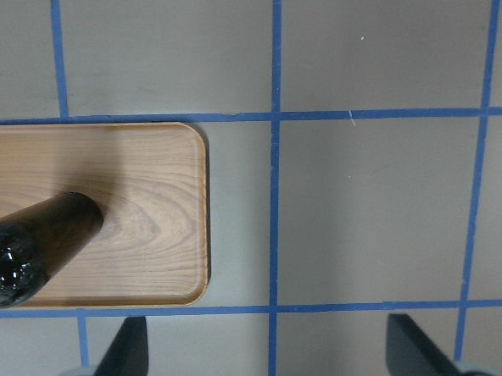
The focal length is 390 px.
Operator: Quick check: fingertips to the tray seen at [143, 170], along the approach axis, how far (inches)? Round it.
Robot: 12
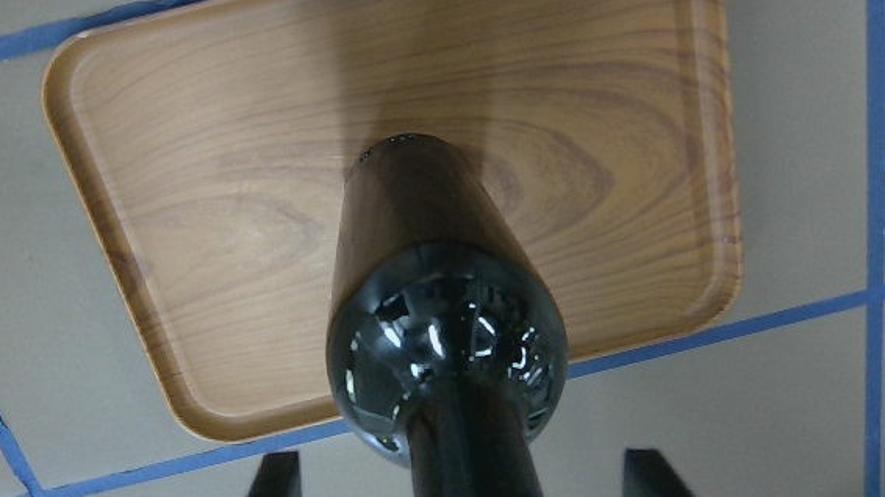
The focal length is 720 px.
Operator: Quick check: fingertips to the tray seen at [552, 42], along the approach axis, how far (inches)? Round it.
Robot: 8
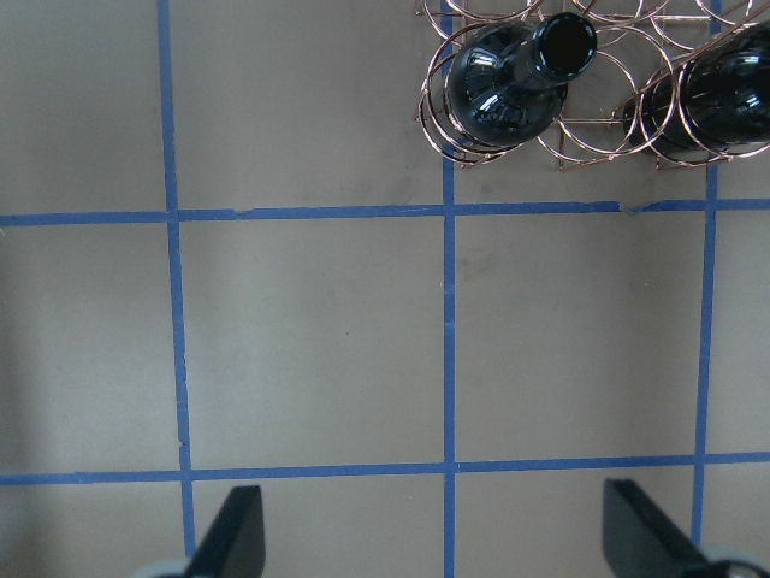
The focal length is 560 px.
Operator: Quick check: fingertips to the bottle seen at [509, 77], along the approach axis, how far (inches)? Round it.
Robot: 6
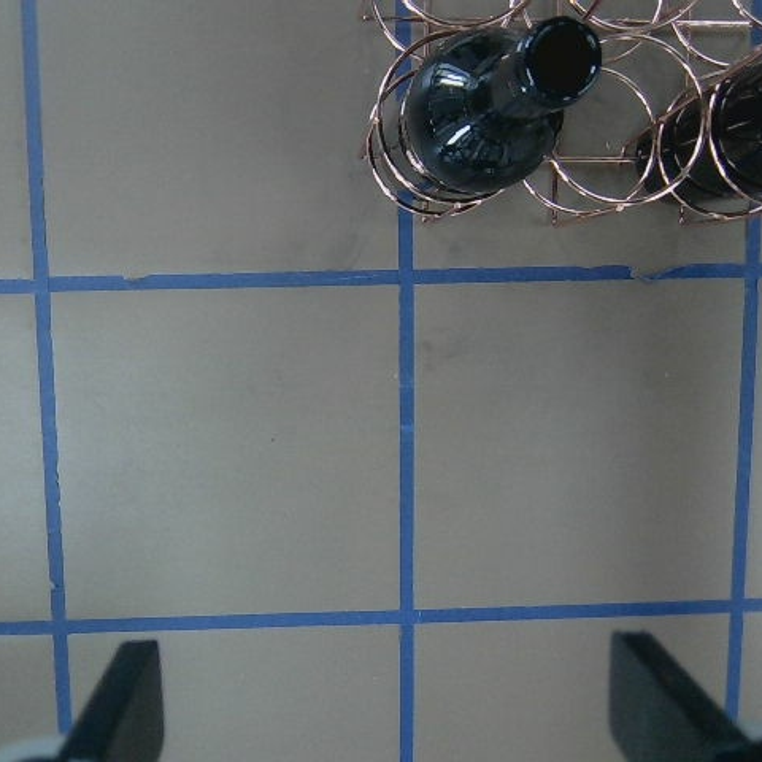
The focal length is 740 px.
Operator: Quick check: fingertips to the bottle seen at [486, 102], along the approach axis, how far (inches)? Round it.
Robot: 6
